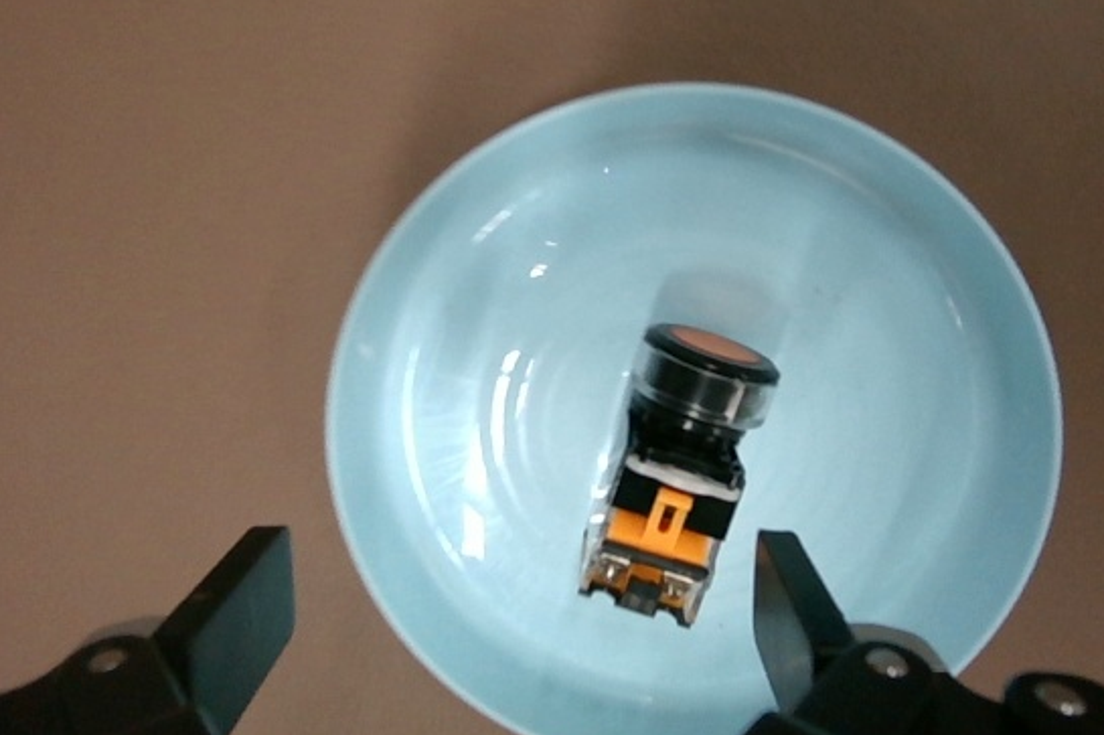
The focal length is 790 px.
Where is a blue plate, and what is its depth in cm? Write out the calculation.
Pixel: (750, 215)
Edges: (343, 528), (1029, 296)
Size in pixels = √((1029 - 343)² + (528 - 296)²) = 724 px
Real size ≈ 18.3 cm
Depth = focal length × real size / size in pixels = 790 × 18.3 / 724 = 20.0 cm
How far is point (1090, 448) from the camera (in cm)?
21.0
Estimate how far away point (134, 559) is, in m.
0.237
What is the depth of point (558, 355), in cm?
20.9
